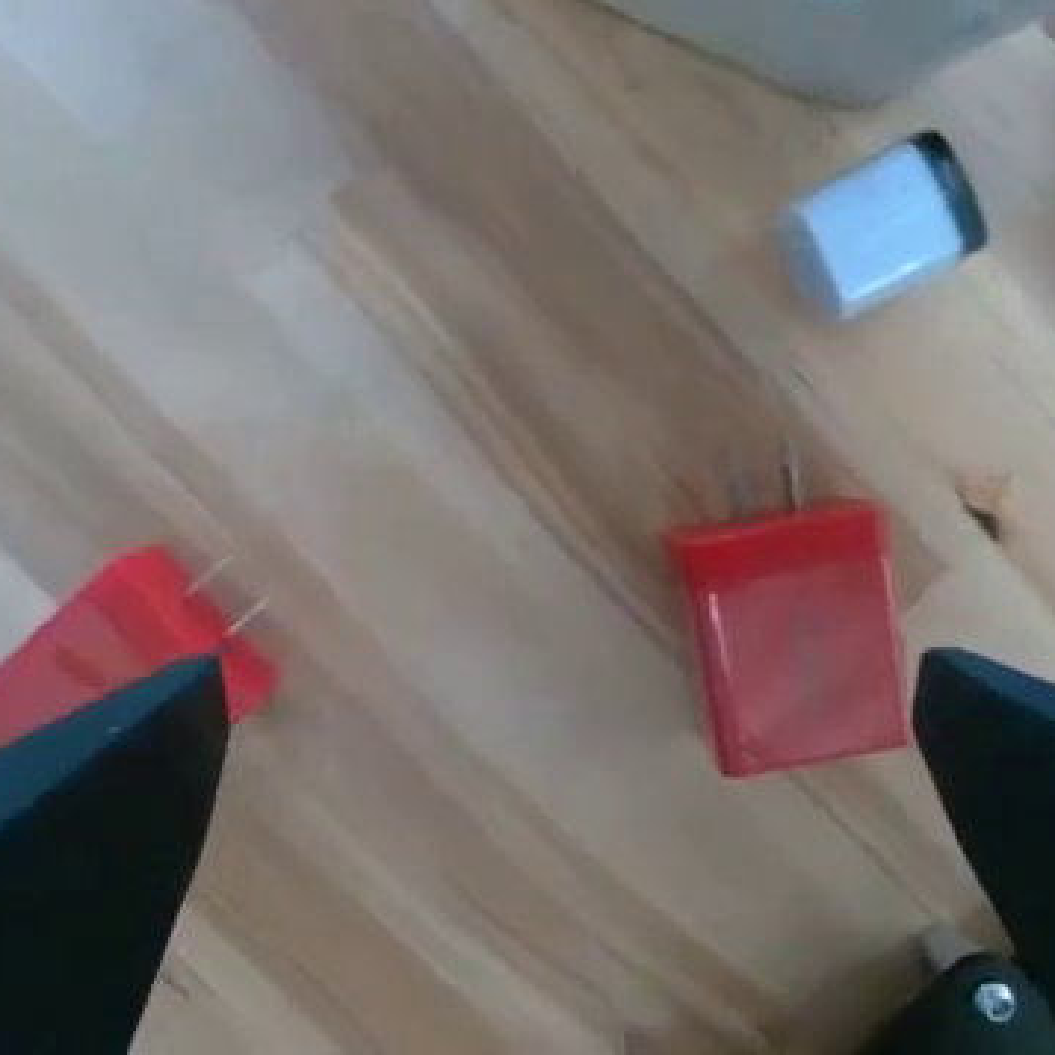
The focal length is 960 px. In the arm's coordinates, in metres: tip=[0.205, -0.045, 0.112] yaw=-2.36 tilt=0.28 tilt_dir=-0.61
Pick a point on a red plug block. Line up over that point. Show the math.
Red plug block: pixel (793, 636)
Spot straight below the gripper: (568, 559)
Gap right in the picture ≈ 0.050 m
Gap up in the picture ≈ -0.014 m
Picture right, in the arm's axes = (cos(yaw), sin(yaw)) = (cos(-2.36), sin(-2.36)) = (-0.710, -0.704)
Picture up, in the arm's axes = (-sin(yaw), cos(yaw)) = (0.704, -0.710)
Move = gap right × picture right + gap up × picture up = 0.050 × (-0.710, -0.704) + (-0.014) × (0.704, -0.710) = (-0.045, -0.025) m
Goal = tip + move = (0.205, -0.045) + (-0.045, -0.025) = (0.160, -0.070) m
Distance to move = √((-0.045)² + (-0.025)²) = 0.051 m
Lined up already (within 0.02 m)? 0.051 ≥ 0.02, so no
